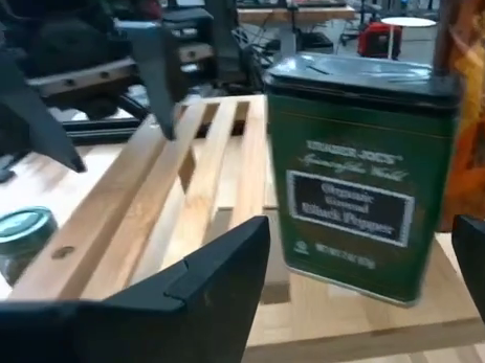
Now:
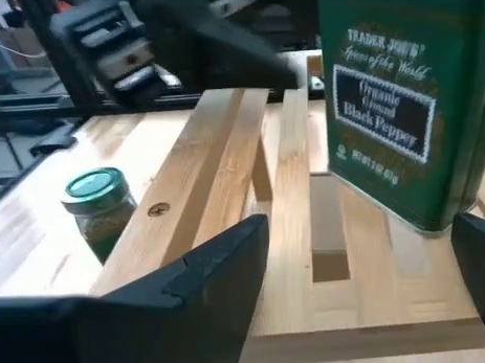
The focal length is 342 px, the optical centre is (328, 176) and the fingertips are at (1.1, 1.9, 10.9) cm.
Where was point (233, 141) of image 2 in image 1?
[146, 186]
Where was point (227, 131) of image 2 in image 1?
[145, 176]
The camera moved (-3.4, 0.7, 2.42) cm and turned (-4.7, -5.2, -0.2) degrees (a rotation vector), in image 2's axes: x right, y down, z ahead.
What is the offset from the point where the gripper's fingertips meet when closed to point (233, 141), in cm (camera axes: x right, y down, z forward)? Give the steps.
Same point in image 1: (146, 186)
Lens distortion: small
Without the rotation = (146, 186) rotated by (4.7, 5.2, 0.2) degrees = (184, 158)
Parallax in x = 184 - 233 = -49 px
Pixels from centre = 184 - 328 = -144 px
Depth = (focal length * move right - pixels from centre * move ahead) / parallax = (342 * (-3.4) - (-144) * 2.42) / (-49) = (-1162.8 - (-348.48)) / (-49) = -814.32 / (-49) = 16.6 cm
Right of the camera = (x - centre x) * depth / focal length = (233 - 328) * 16.6 / 342 = -4.6 cm
Down from the camera = (y - centre y) * depth / focal length = (141 - 176) * 16.6 / 342 = -1.7 cm
Offset = (right, down, depth) - fingertips = (-4.6, -1.7, 16.6) - (1.1, 1.9, 10.9) = (-5.7, -3.6, 5.7) cm
Between the fingers? no
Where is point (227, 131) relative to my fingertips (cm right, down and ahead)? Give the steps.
Same point in image 1: (145, 176)
Lens distortion: small
Without the rotation = (145, 176) rotated by (4.7, 5.2, 0.2) degrees = (183, 148)
Parallax in x = 183 - 227 = -44 px
Pixels from centre = 183 - 328 = -145 px
Depth = (focal length * move right - pixels from centre * move ahead) / parallax = (342 * (-3.4) - (-145) * 2.42) / (-44) = (-1162.8 - (-350.9)) / (-44) = -811.9 / (-44) = 18.5 cm
Right of the camera = (x - centre x) * depth / focal length = (227 - 328) * 18.5 / 342 = -5.5 cm
Down from the camera = (y - centre y) * depth / focal length = (131 - 176) * 18.5 / 342 = -2.4 cm
Offset = (right, down, depth) - fingertips = (-5.5, -2.4, 18.5) - (1.1, 1.9, 10.9) = (-6.6, -4.3, 7.6) cm
Between the fingers? no
